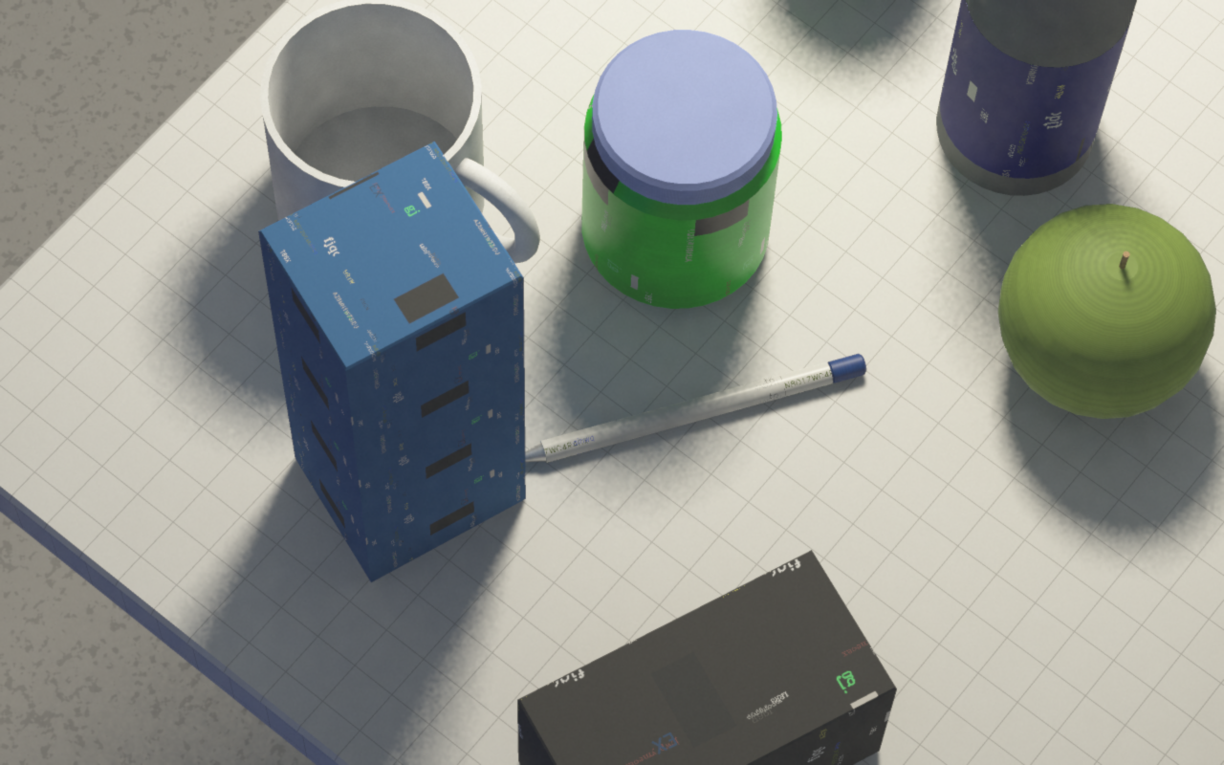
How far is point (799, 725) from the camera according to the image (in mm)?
1224

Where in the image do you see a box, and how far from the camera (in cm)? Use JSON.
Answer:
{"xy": [401, 359], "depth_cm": 116.0}

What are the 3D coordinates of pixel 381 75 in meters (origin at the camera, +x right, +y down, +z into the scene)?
(-0.094, -0.125, 1.381)

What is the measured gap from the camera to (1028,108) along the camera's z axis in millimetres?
1332

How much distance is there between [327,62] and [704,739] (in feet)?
1.073

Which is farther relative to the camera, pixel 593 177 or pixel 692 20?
pixel 692 20

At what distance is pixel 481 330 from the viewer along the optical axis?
117.7 cm

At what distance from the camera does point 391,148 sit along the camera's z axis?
1.396 meters

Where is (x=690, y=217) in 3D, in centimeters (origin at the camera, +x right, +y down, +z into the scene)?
(3.0, -6.3, 129.6)

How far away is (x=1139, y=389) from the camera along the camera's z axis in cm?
130.5

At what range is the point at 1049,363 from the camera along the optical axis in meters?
1.307

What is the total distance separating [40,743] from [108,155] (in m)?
0.427

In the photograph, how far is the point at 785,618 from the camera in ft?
4.073

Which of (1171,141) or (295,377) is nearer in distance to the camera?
(295,377)

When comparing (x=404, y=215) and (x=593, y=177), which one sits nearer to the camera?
(x=404, y=215)

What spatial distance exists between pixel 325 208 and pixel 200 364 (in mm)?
208

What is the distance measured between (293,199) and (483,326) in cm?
18.4

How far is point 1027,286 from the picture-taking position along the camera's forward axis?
1.310 meters
